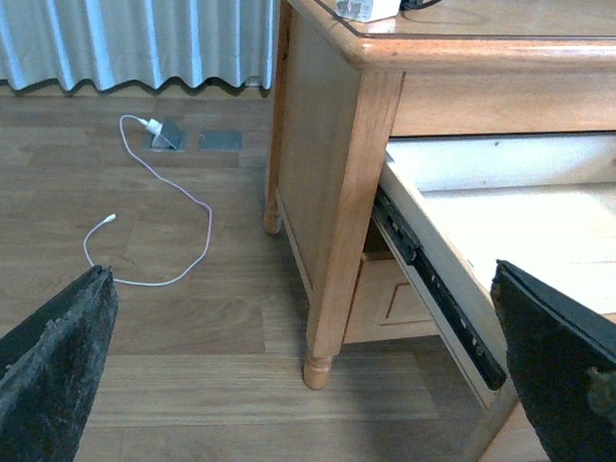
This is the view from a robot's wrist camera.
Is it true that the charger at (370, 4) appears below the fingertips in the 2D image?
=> no
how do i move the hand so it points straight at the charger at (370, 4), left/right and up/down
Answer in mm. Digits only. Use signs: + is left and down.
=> (-90, -14)
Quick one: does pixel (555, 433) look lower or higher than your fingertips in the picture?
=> lower
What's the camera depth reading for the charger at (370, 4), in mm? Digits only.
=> 382
